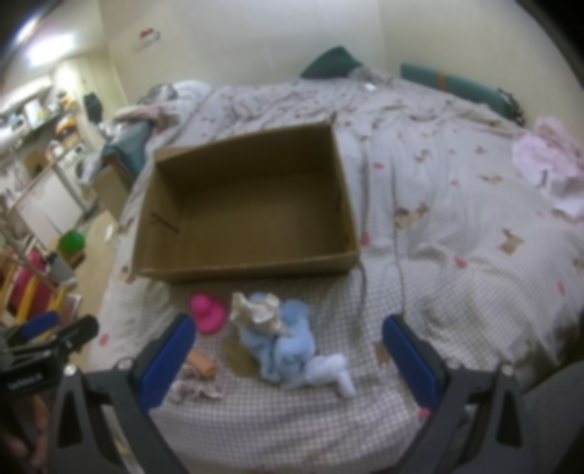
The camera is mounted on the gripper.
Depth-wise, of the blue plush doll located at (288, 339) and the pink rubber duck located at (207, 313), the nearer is the blue plush doll.
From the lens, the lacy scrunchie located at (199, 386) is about 20.3 cm away.
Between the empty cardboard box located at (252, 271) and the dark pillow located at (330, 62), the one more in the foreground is the empty cardboard box.
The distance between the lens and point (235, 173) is 35.3 cm.
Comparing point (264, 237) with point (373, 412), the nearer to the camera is point (373, 412).
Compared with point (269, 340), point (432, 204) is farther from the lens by 12.0 cm.
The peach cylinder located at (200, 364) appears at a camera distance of 21.3 cm.
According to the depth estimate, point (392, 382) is 18.6 cm from the camera.
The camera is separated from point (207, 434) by 16.9 cm.
